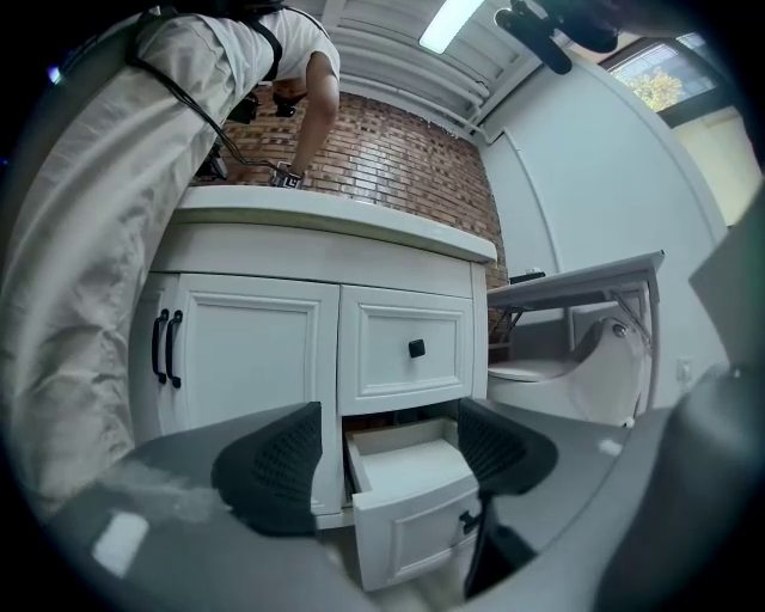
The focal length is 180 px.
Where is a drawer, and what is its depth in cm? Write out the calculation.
Pixel: (380, 377)
Edge pixels: (405, 292), (405, 408)
Size in the image = 408 − 292 = 116 px
Physical size ≈ 21.3 cm
Depth = focal length × physical size / size in the image = 180 × 21.3 / 116 = 33.1 cm
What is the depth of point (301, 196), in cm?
25.0
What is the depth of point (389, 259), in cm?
33.0
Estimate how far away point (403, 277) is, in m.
0.34
